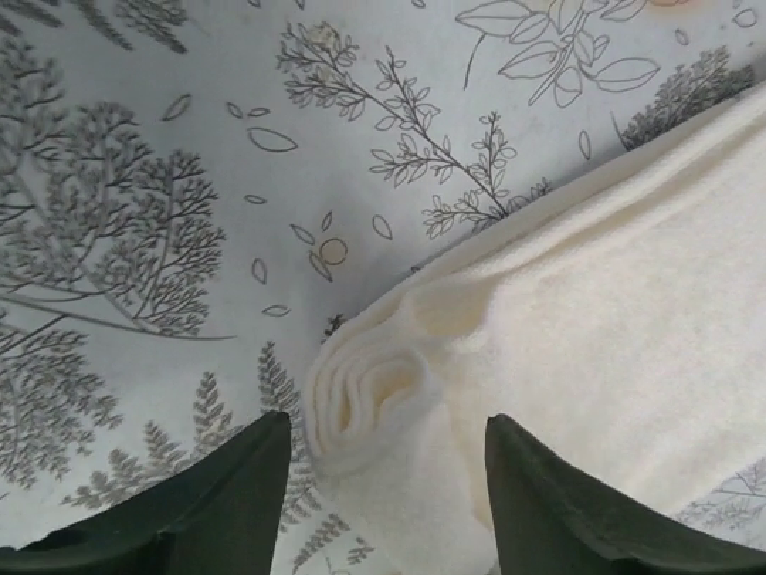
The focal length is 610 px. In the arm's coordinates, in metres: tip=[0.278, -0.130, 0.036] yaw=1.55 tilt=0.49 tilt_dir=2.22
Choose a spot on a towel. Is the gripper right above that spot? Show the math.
Towel: pixel (688, 305)
Where the gripper would land: (364, 390)
Offset right in the picture ≈ 0.115 m
Offset up in the picture ≈ -0.001 m
Picture right, in the arm's axes = (cos(yaw), sin(yaw)) = (cos(1.55), sin(1.55)) = (0.021, 1.000)
Picture up, in the arm's axes = (-sin(yaw), cos(yaw)) = (-1.000, 0.021)
Move = offset right × picture right + offset up × picture up = 0.115 × (0.021, 1.000) + (-0.001) × (-1.000, 0.021) = (0.003, 0.115) m
Target = tip + move = (0.278, -0.130) + (0.003, 0.115) = (0.281, -0.015) m
Length of the move = √(0.003² + 0.115²) = 0.115 m
Lined up (within 0.02 m)? 0.115 ≥ 0.02, so no
